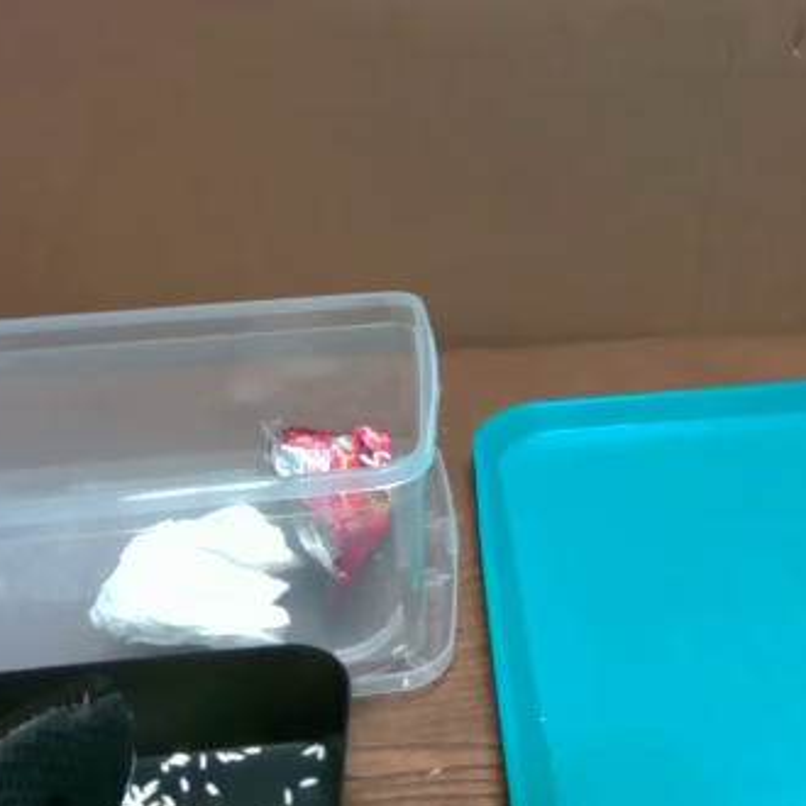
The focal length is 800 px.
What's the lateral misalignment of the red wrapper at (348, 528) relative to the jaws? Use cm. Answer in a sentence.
Lining my fingers up with the red wrapper at (348, 528) takes a sideways move of 5.8cm left.
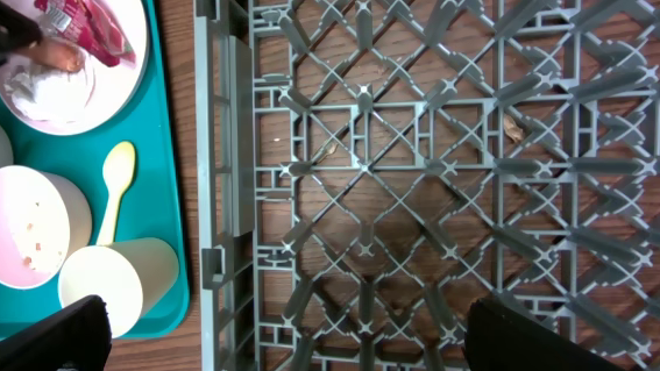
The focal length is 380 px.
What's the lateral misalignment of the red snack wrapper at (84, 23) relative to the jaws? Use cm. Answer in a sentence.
Lining my fingers up with the red snack wrapper at (84, 23) takes a sideways move of 19.4cm left.
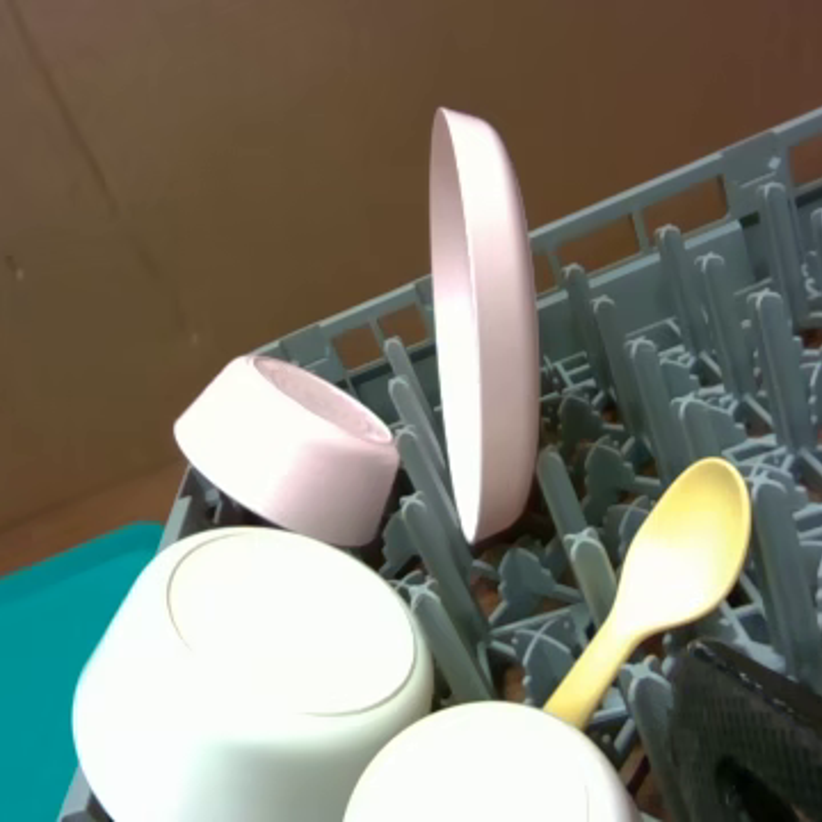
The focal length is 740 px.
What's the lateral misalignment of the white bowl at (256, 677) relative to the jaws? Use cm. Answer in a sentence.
Lining my fingers up with the white bowl at (256, 677) takes a sideways move of 1.7cm left.
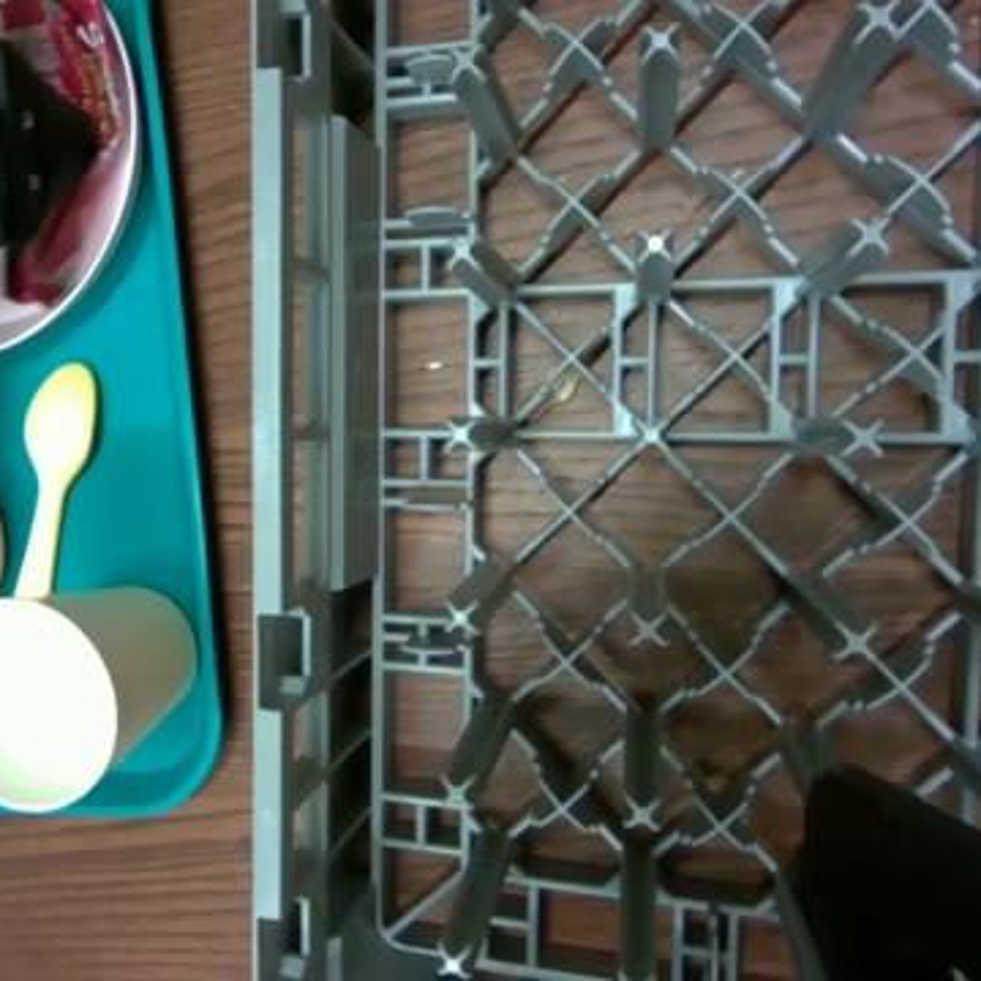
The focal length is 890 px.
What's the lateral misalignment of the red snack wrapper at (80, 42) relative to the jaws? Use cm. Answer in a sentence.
Lining my fingers up with the red snack wrapper at (80, 42) takes a sideways move of 12.4cm left.
